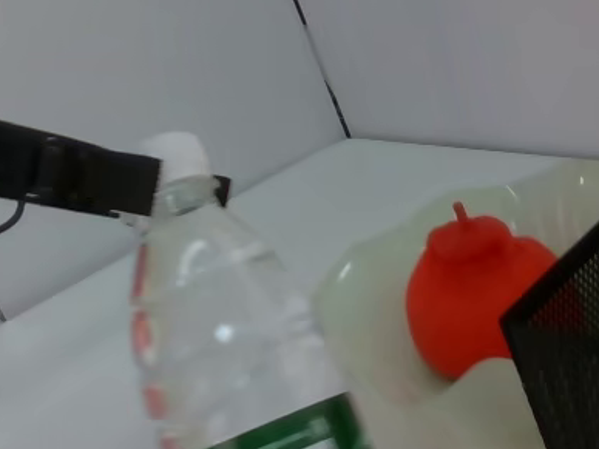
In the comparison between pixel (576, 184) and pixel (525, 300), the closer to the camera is pixel (525, 300).
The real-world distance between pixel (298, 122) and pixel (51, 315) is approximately 32.9 cm.
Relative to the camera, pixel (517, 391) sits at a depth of 45.5 cm.
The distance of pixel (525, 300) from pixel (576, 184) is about 27.5 cm.
